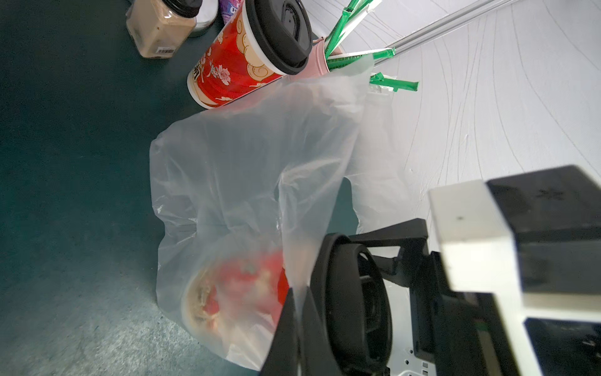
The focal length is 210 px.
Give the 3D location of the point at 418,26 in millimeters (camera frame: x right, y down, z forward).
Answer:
(349, -419, 602)

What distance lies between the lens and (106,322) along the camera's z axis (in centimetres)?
21.5

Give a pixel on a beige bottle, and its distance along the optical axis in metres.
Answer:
(159, 28), 0.224 metres

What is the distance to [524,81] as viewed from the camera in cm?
50.9

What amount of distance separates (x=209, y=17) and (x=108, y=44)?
0.470 ft

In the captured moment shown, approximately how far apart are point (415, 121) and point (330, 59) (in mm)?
392

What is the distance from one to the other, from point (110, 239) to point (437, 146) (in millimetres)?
752

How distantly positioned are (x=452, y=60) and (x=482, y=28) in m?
0.084

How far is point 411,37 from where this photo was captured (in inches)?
24.73

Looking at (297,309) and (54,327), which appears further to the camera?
(54,327)

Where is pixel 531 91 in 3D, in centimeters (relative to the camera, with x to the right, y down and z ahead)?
(56.1, -20.3, 50.1)

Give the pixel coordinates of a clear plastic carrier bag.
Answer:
[243,170]

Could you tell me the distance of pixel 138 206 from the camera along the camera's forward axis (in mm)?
245

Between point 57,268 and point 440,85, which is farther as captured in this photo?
point 440,85

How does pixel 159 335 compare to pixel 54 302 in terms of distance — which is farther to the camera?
pixel 159 335

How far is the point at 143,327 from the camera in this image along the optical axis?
23.8 cm

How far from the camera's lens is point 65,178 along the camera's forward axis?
0.204m

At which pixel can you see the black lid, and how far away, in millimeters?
(275, 31), 193 millimeters

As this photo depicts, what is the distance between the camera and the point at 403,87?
34.5cm

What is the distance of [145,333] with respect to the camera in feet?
0.781
